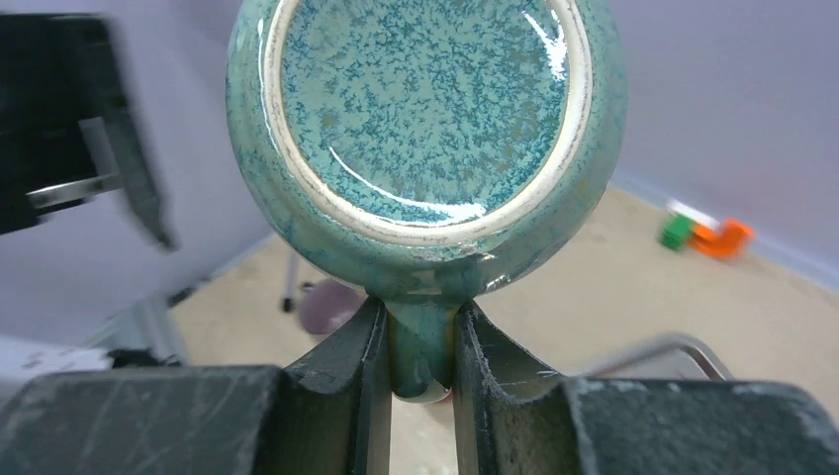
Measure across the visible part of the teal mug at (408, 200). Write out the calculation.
True span ~ 8.3 cm
Edges: (255, 200), (598, 200)
Span in the image = 598 - 255 = 343 px
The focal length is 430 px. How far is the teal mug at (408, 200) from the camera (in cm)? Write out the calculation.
Depth = focal length * true span / span in the image = 430 * 8.3 / 343 = 10.4 cm
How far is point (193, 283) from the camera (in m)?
0.827
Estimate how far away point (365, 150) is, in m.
0.097
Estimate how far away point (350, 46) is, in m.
0.096
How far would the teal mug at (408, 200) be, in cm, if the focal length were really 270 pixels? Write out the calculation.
Depth = focal length * true span / span in the image = 270 * 8.3 / 343 = 6.5 cm
